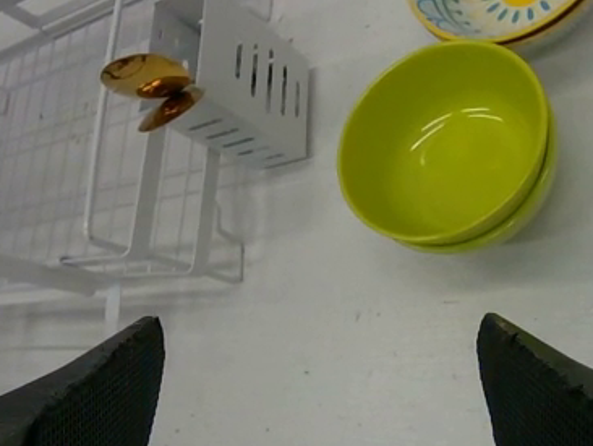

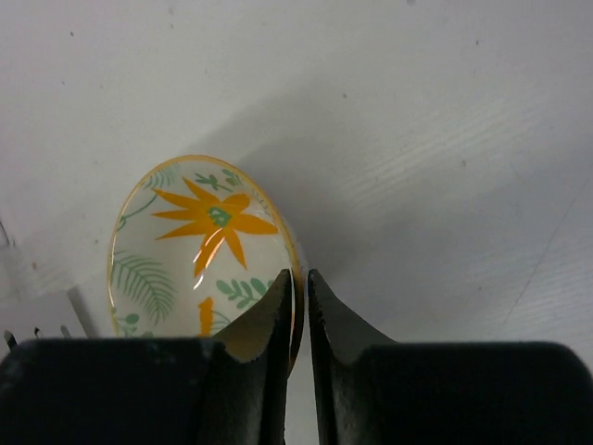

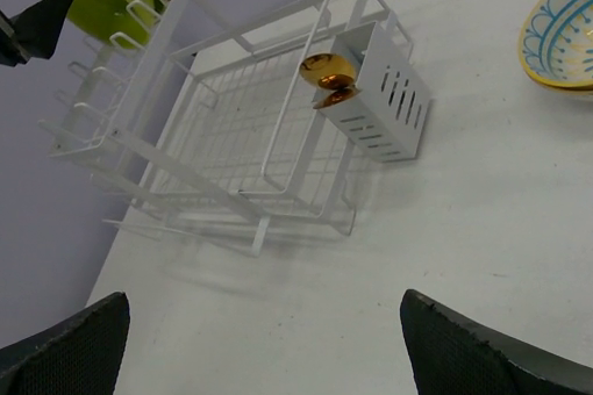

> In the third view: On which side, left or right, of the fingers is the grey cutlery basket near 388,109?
Right
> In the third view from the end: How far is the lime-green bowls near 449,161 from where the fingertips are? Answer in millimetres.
245 mm
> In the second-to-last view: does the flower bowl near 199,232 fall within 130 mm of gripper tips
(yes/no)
Yes
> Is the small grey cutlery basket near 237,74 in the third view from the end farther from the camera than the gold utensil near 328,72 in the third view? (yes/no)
Yes
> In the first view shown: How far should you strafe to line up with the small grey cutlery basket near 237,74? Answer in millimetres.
Left 56 mm
